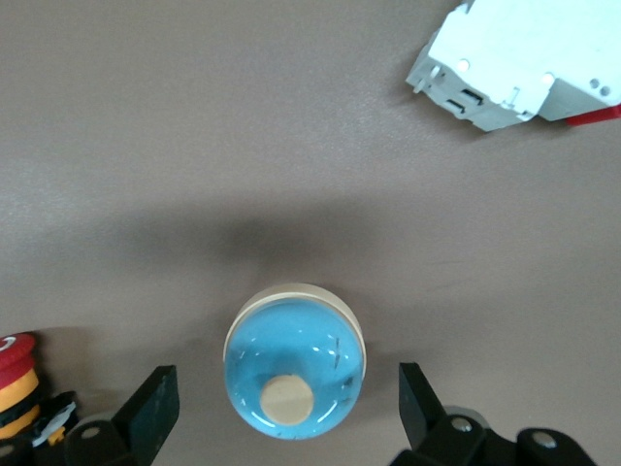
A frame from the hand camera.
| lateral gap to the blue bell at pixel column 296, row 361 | 0.5 centimetres right |
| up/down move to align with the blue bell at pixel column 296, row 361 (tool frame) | 1.5 centimetres up |
